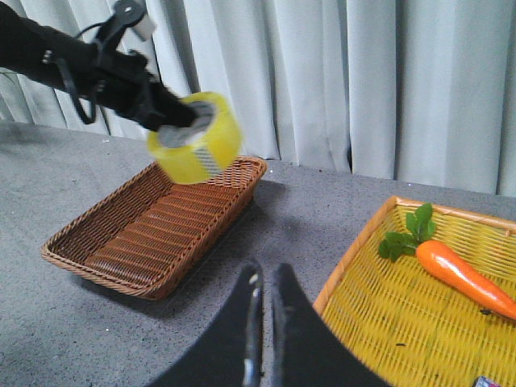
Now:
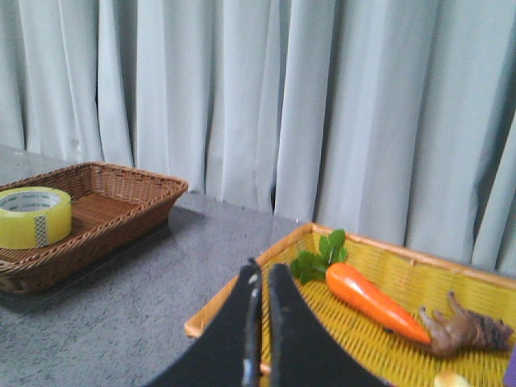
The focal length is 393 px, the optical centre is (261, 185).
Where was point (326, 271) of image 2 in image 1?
[416, 249]
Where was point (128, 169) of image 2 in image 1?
hidden
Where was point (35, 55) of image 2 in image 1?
hidden
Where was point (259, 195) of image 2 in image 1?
[335, 158]
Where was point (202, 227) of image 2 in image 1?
[286, 202]
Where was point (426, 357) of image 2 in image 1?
out of view
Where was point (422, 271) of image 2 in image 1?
out of view
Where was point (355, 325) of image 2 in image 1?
[451, 301]
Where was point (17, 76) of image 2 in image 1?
hidden
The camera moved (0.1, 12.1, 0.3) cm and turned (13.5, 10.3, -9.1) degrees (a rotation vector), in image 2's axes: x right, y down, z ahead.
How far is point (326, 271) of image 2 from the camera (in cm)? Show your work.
In image 1: (416, 249)
Lens distortion: small
With the camera's turn undone = (416, 249) rotated by (-13.5, -10.3, 9.1) degrees = (328, 363)
Shift in y = 363 - 271 = 92 px
Pixels from centre = 363 - 185 = 178 px
Depth = (focal length × move down - pixels from centre × move ahead) / shift = (393 × 12.1 - 178 × 0.3) / 92 = (4755.3 - 53.4) / 92 = 4701.9 / 92 = 51.1 cm
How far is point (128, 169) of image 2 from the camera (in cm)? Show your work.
In image 1: hidden, so can't triangulate
Estimated depth ≈ 74.8 cm
